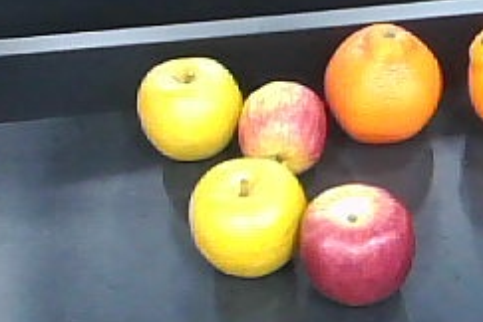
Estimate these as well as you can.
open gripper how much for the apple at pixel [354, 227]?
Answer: Probably around 7.3 cm.
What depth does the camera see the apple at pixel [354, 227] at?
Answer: That's 62.9 cm.
